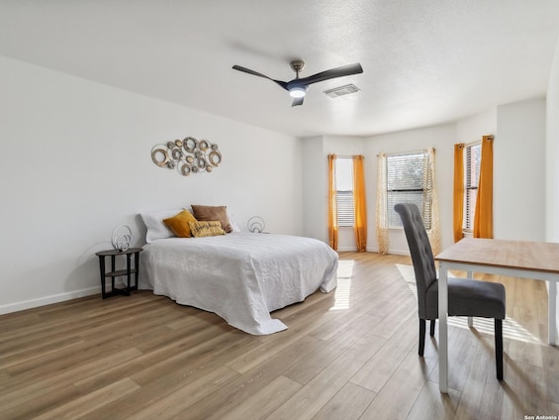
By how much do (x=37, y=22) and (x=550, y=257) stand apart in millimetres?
3898

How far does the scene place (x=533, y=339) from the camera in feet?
7.08

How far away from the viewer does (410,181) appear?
568 centimetres

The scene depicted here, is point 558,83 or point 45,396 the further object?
point 558,83

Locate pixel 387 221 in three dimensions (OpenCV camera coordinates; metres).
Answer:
(2.25, 0.24, 5.94)

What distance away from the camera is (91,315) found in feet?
9.48

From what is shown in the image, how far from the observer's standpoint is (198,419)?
57.9 inches

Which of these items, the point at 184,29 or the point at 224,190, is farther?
the point at 224,190

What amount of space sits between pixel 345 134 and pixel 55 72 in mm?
4727

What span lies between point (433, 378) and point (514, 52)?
296 centimetres

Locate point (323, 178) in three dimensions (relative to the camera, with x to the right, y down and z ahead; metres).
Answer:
(0.95, -0.67, 6.19)

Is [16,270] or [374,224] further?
[374,224]

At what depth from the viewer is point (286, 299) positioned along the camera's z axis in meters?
2.94

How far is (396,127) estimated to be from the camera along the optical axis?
5389mm

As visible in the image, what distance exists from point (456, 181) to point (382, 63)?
3.06 metres

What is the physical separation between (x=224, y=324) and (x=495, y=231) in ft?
13.5

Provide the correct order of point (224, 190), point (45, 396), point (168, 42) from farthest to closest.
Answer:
point (224, 190), point (168, 42), point (45, 396)

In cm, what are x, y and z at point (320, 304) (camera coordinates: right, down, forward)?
(43, 100, 305)

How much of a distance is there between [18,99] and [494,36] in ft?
14.7

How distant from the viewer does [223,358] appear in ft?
6.71

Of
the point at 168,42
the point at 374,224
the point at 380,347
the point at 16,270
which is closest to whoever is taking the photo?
the point at 380,347

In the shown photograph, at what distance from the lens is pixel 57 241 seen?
3286mm

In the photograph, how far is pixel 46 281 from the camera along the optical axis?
3216 mm
